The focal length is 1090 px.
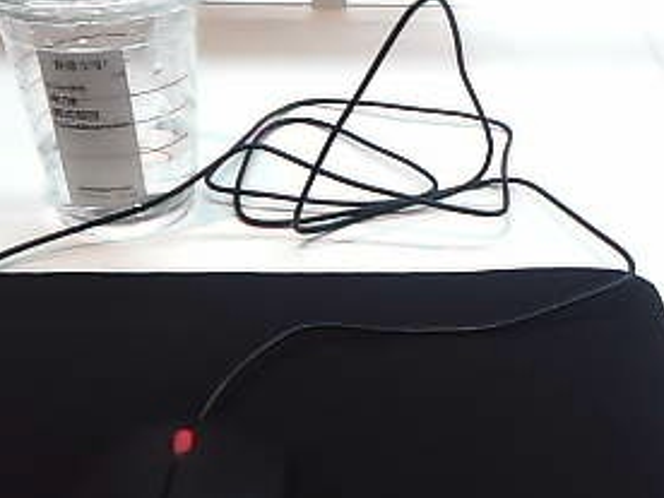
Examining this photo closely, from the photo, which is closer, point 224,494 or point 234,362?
point 224,494

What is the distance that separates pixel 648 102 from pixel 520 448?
0.30m

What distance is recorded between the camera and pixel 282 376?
1.214ft

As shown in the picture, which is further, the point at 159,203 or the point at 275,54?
the point at 275,54

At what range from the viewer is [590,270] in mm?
425

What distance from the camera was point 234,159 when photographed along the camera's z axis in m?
0.53

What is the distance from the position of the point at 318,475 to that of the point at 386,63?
0.35 meters

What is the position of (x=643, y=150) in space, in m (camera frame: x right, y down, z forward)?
(0.152, -0.048, 0.527)

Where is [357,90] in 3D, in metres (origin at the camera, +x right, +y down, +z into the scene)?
(0.014, -0.087, 0.597)

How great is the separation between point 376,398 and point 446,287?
74 mm

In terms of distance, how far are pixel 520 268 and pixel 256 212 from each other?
4.82 inches

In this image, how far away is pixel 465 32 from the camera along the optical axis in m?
0.68

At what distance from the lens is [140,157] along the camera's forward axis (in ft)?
1.48

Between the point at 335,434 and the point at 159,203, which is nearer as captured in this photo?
the point at 335,434

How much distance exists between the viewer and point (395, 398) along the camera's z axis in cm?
35.8

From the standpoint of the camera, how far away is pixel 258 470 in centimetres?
30.0

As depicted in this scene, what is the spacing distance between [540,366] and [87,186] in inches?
7.90

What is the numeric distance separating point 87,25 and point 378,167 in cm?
16.0

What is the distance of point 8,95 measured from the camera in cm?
59.7

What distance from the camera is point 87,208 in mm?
461

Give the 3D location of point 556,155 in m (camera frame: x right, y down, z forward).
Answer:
(0.109, -0.045, 0.524)

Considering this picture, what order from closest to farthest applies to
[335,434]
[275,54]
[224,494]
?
[224,494], [335,434], [275,54]

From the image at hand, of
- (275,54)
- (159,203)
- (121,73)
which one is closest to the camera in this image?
(121,73)
